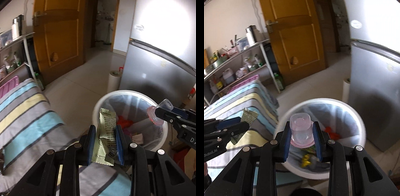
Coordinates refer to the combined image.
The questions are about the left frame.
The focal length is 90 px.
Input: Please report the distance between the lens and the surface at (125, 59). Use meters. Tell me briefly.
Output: 0.545 m from the camera.
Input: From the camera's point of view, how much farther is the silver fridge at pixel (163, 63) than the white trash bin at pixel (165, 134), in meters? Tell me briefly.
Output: Roughly 0.188 m farther from the camera.
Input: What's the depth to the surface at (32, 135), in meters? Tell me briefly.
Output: 0.158 m, roughly.
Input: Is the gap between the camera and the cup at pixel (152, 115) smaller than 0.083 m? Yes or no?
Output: no
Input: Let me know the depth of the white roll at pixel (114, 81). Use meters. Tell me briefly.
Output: Roughly 0.867 m from the viewpoint.
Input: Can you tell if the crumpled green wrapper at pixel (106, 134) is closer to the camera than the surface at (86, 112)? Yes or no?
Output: yes
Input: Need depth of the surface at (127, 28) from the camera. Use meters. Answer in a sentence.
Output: I'd estimate 1.654 m.
